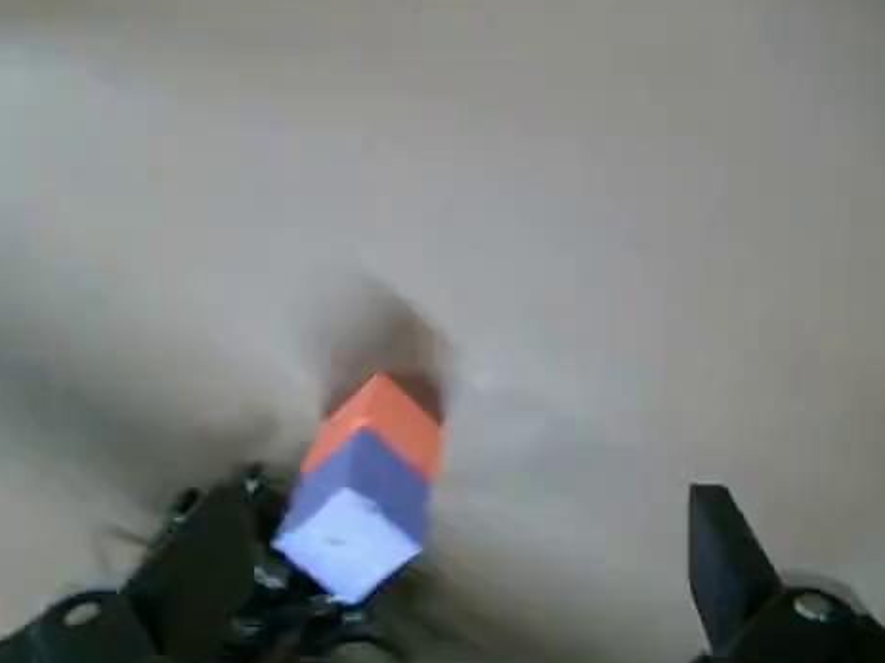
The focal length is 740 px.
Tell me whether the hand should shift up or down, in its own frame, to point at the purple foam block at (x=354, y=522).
Move down.
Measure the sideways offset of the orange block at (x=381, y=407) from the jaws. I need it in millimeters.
Approximately 81 millimeters left.
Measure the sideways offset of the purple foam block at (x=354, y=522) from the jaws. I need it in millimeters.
Approximately 82 millimeters left.
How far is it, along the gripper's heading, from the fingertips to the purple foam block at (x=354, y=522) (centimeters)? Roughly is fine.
Around 24 centimeters forward.
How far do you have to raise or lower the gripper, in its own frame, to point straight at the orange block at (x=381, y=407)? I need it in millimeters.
Move 98 millimeters down.
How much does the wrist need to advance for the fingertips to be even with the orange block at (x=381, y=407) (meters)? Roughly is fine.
0.32 meters more.
